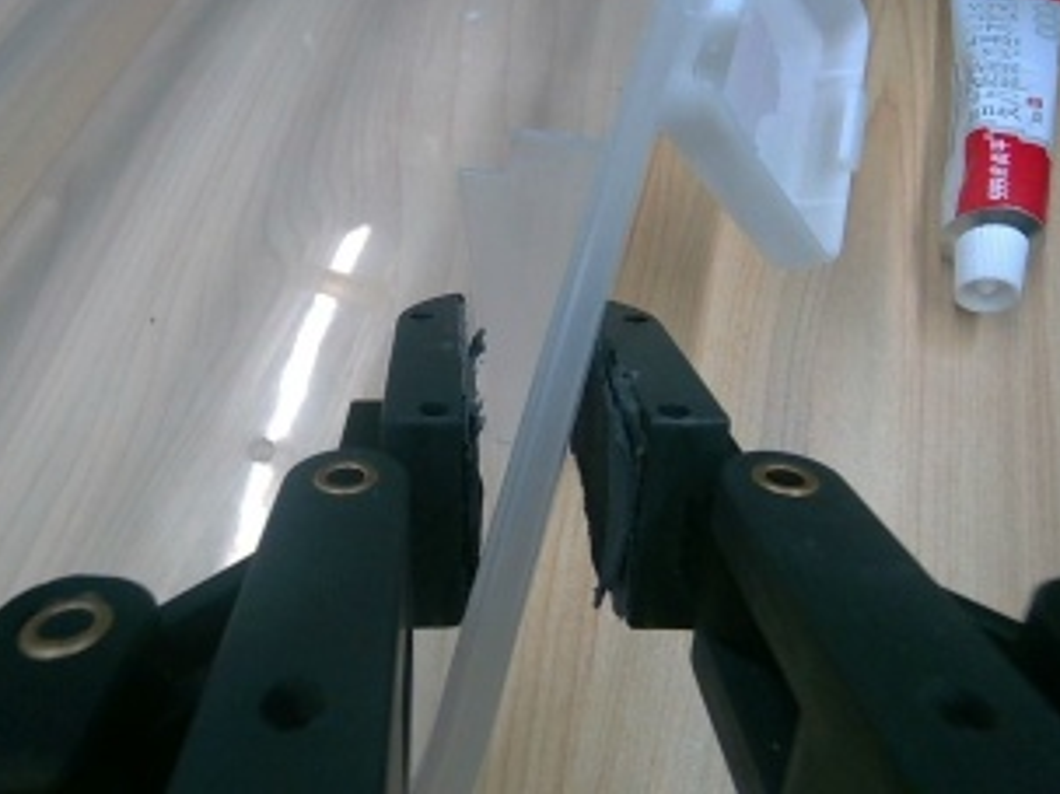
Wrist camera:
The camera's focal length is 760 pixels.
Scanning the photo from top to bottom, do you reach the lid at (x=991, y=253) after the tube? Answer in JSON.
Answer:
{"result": "yes"}
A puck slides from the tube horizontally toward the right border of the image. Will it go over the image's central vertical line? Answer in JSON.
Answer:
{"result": "no"}
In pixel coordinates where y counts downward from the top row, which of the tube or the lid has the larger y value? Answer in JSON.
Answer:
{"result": "the lid"}
